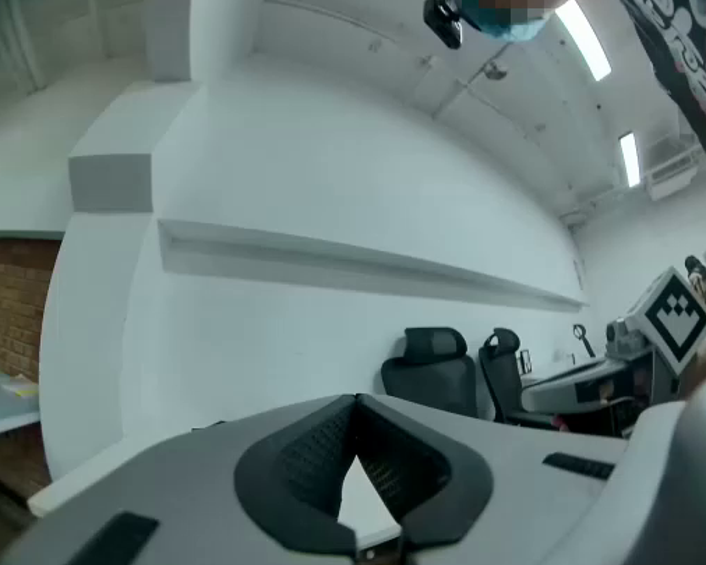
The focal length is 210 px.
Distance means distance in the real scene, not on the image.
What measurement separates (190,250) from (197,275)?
12.2 centimetres

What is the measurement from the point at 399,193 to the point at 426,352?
0.836m

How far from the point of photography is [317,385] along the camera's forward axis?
822mm

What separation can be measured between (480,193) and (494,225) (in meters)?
0.288

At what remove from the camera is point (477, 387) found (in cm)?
104.8

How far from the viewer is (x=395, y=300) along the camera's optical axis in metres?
1.081

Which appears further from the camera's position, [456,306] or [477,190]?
[477,190]

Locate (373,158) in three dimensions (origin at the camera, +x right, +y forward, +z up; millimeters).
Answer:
(111, 1090, 698)

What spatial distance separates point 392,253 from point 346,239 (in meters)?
0.232

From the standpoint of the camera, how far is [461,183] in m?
1.382

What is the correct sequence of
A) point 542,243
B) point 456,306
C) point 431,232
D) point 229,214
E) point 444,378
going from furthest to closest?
1. point 542,243
2. point 456,306
3. point 431,232
4. point 444,378
5. point 229,214

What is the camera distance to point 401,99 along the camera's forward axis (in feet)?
4.765

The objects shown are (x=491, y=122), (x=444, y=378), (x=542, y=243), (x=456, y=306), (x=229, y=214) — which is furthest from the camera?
(x=542, y=243)

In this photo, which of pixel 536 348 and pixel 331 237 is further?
pixel 536 348

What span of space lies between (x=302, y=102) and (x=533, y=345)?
8.555ft

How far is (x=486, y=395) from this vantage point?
106.2 cm

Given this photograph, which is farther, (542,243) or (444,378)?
(542,243)

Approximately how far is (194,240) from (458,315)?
147.2 centimetres

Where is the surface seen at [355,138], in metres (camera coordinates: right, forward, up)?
(0.009, 1.087, 0.827)

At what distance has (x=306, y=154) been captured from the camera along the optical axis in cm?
93.2

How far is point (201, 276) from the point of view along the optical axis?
2.529ft

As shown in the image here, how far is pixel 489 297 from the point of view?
1.398 metres

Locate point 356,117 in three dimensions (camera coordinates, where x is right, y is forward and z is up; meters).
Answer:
(0.018, 1.157, 1.049)
